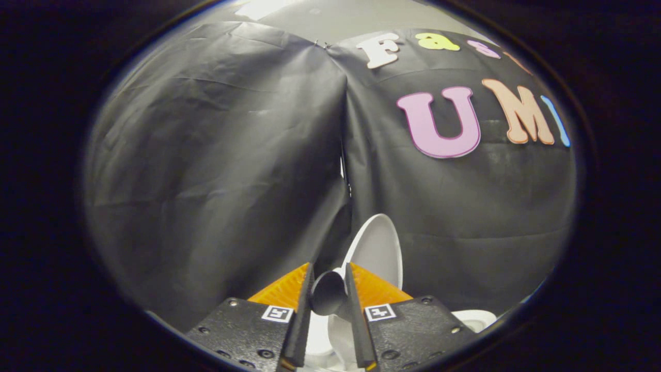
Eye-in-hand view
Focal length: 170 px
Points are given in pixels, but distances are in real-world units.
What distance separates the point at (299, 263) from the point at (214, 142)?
418mm.
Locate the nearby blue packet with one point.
I can't tell, because I don't see any nearby blue packet.
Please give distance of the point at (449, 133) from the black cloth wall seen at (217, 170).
715mm.
